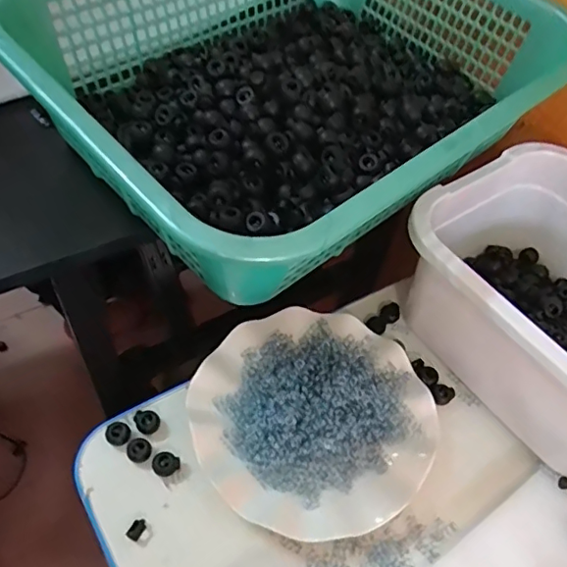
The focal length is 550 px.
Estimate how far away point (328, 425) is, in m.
0.41
